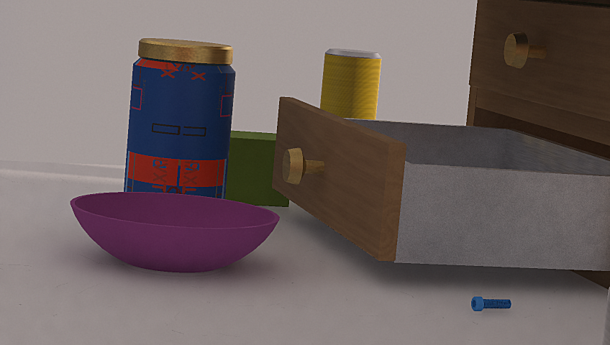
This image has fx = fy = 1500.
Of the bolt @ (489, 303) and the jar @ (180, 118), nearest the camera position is the bolt.
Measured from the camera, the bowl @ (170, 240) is 94.1 centimetres away.
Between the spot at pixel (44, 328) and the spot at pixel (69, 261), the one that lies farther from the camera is the spot at pixel (69, 261).
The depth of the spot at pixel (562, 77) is 111.6 centimetres.
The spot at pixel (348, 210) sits 105.0 centimetres from the camera.
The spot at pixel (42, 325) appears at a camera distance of 80.5 centimetres.
